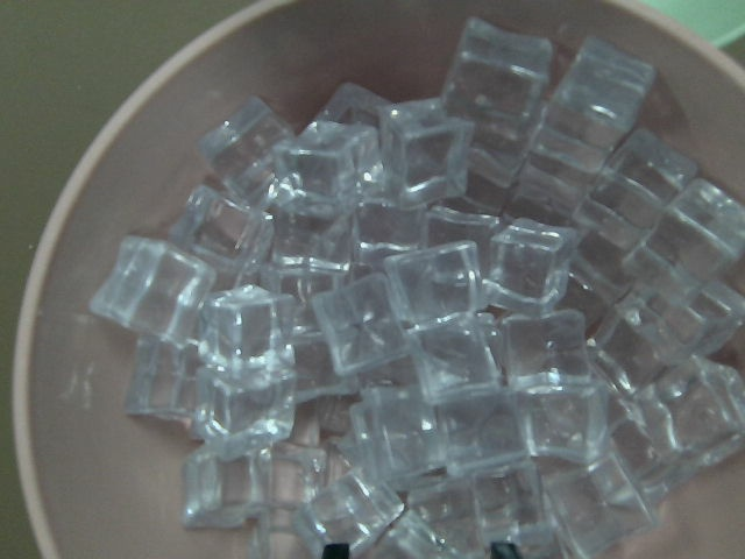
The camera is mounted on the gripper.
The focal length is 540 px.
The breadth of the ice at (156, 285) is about 0.026 m.
